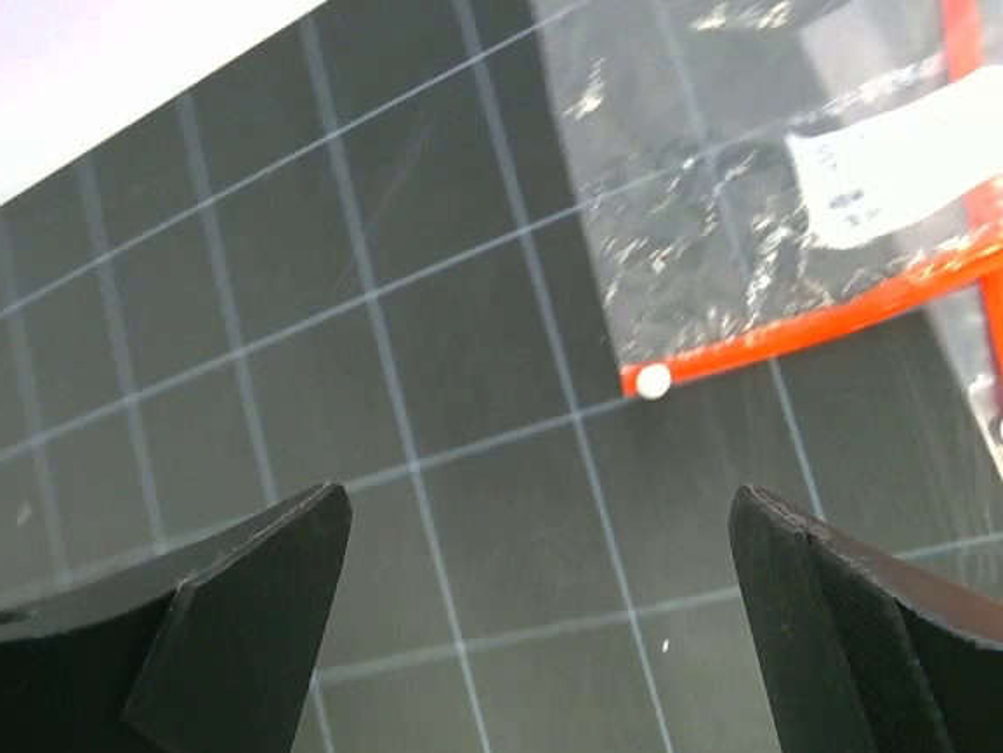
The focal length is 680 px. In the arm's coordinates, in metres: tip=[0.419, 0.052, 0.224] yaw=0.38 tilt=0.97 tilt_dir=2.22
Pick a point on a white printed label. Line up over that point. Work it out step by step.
White printed label: pixel (878, 174)
Spot straight below the gripper: (691, 468)
Offset right in the picture ≈ 0.088 m
Offset up in the picture ≈ 0.139 m
Picture right, in the arm's axes = (cos(yaw), sin(yaw)) = (cos(0.38), sin(0.38)) = (0.929, 0.371)
Picture up, in the arm's axes = (-sin(yaw), cos(yaw)) = (-0.371, 0.929)
Move = offset right × picture right + offset up × picture up = 0.088 × (0.929, 0.371) + 0.139 × (-0.371, 0.929) = (0.030, 0.162) m
New position = tip + move = (0.419, 0.052) + (0.030, 0.162) = (0.449, 0.214) m
Distance to move = √(0.030² + 0.162²) = 0.165 m
Lined up before the move (within 0.02 m)? 0.165 ≥ 0.02, so no
